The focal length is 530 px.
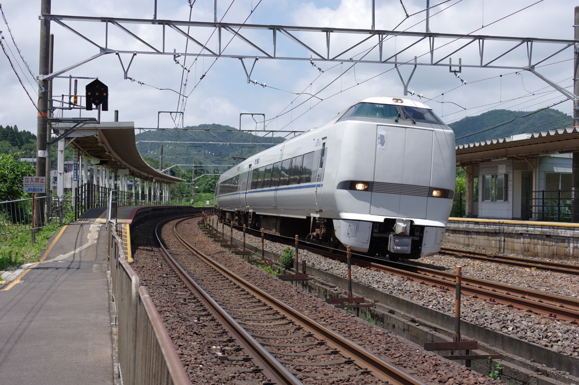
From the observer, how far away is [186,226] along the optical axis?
111ft

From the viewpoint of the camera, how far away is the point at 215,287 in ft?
36.7

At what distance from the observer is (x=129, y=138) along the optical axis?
2382 cm

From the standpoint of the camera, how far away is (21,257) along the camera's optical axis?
13148 mm

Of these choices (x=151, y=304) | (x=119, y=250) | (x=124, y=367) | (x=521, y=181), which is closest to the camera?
(x=151, y=304)

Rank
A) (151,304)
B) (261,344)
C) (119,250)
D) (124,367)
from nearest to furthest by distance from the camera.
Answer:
(151,304), (124,367), (261,344), (119,250)

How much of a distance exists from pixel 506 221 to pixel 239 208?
12.2m

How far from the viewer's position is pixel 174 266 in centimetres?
1416

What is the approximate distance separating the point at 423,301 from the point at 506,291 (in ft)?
7.20

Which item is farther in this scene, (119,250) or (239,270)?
(239,270)

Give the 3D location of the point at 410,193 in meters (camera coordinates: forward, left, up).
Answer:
(12.12, -2.78, -0.03)

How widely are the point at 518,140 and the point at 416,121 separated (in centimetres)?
779

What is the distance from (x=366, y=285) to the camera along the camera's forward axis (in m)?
9.84

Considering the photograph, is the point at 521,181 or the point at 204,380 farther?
the point at 521,181

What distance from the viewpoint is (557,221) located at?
2077 centimetres

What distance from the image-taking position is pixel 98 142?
23795 millimetres

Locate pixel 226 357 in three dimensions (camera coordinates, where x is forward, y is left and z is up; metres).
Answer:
(5.86, 0.70, -1.83)

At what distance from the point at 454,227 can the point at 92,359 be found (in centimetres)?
1774

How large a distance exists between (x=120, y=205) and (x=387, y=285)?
3119 cm

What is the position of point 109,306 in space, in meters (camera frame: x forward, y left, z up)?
(8.31, 2.84, -1.81)

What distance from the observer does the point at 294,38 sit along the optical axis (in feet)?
49.8

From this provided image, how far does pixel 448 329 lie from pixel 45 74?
1622cm

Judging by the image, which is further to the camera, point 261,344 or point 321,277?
point 321,277
